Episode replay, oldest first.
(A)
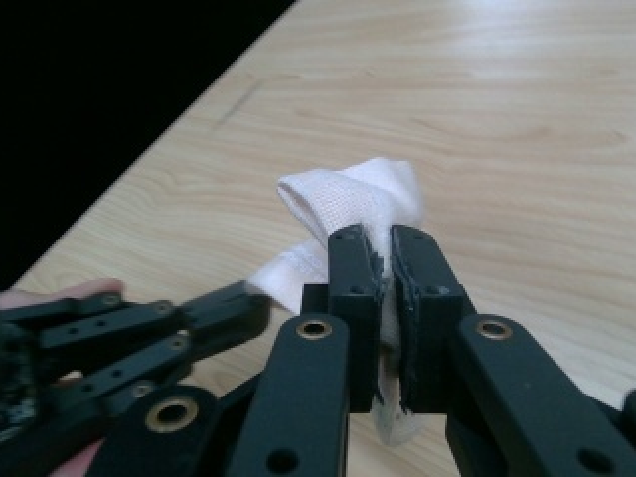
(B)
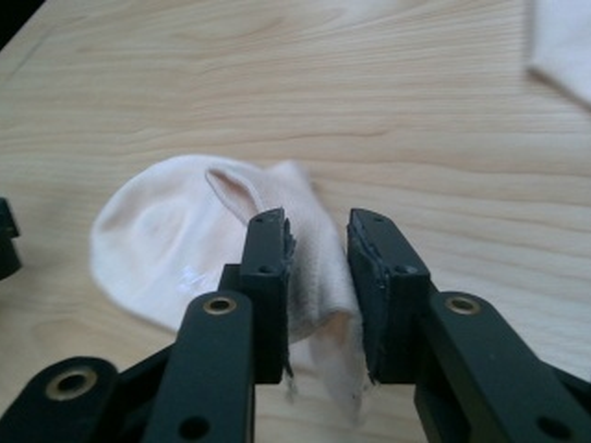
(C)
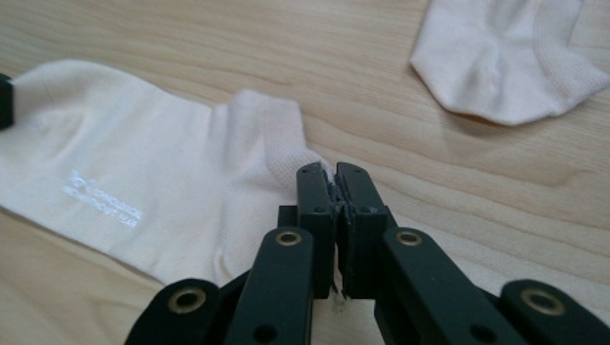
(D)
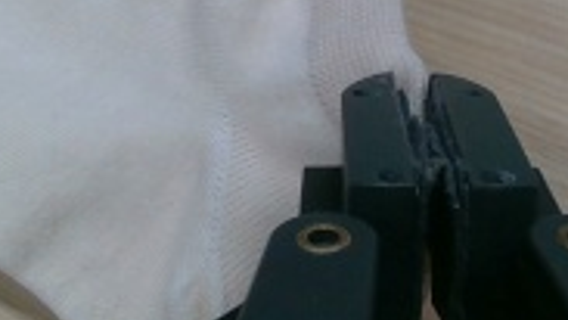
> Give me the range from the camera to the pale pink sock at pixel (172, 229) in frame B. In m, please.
0.191
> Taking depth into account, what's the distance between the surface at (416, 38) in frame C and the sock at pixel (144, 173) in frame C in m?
0.158
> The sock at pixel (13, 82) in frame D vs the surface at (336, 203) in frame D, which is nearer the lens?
surface at (336, 203) in frame D
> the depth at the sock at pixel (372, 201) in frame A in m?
0.118
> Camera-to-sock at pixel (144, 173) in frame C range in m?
0.129
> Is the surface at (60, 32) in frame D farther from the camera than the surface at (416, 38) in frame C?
Nope.
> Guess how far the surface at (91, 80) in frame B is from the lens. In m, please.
0.316
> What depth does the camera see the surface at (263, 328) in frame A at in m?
0.206
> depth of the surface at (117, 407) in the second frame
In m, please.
0.055
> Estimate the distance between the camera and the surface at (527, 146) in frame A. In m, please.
0.263
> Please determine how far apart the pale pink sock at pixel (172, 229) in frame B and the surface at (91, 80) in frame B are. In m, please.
0.202
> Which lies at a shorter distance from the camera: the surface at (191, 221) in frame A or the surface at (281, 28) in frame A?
surface at (191, 221) in frame A
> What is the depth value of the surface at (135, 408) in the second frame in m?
0.060
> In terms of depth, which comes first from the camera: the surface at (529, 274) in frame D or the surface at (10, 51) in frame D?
surface at (529, 274) in frame D
